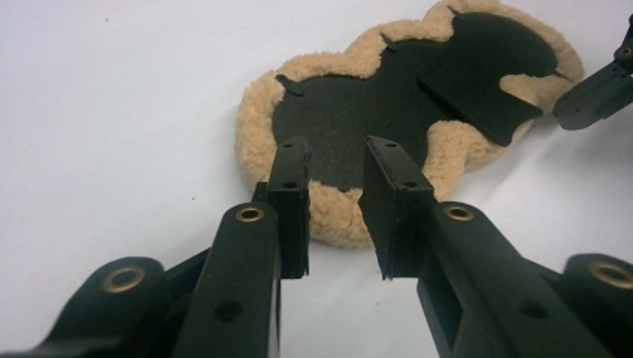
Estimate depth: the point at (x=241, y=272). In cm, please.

The point at (x=241, y=272) has a depth from the camera of 6.1 centimeters.

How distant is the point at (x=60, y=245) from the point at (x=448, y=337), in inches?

The distance from the point at (x=448, y=337) to the point at (x=60, y=245) is 6.7 inches.

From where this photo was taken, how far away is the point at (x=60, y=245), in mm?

The z-distance from the camera to the point at (x=60, y=245) is 152 millimeters.

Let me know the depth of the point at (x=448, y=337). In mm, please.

In this image, the depth of the point at (x=448, y=337) is roughly 67 millimeters.

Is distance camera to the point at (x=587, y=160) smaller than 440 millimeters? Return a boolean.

True

